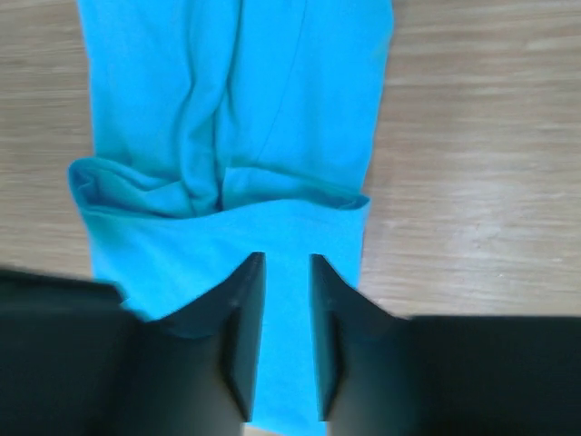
[INFO] the spot at (x=250, y=95) to the spot at (x=320, y=120) straight line (centimeters): 4.7
[INFO] Euclidean distance the spot at (x=273, y=149) to the spot at (x=556, y=133) (centimeters): 16.6
[INFO] distance from camera to the spot at (x=54, y=324) (centimeters): 3.4
[INFO] farther of the spot at (x=250, y=95) and the spot at (x=288, y=382): spot at (x=288, y=382)
[INFO] distance camera to the spot at (x=210, y=224) (centimeters): 24.4
